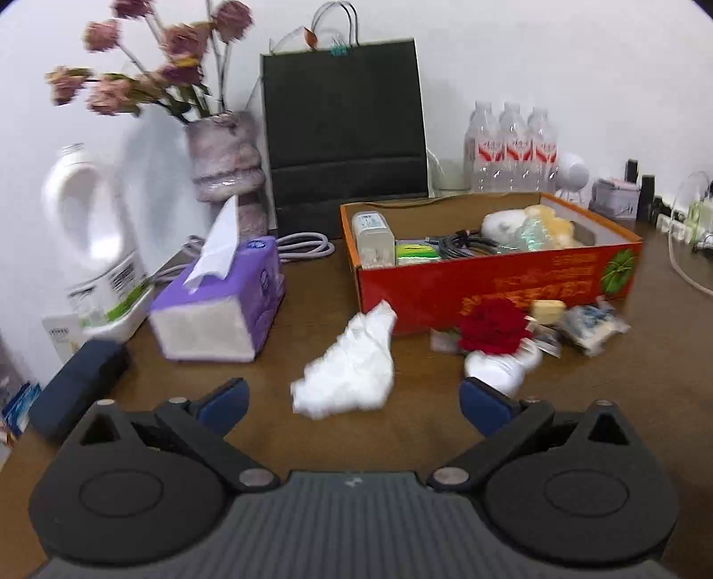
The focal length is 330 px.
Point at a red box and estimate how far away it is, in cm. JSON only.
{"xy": [495, 285], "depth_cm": 26.5}
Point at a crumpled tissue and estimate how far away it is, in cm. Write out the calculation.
Pixel: (352, 365)
Edge pixels: (330, 346), (386, 401)
Apparent span = √((386 − 330)² + (401 − 346)²) = 78 px
Actual span ≈ 5.7 cm
Distance from the camera = focal length × actual span / apparent span = 330 × 5.7 / 78 = 24.1 cm
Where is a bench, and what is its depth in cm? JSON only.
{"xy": [415, 428], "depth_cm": 20.3}
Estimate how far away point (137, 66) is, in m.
0.44
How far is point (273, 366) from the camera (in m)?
0.27
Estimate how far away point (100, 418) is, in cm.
6.8
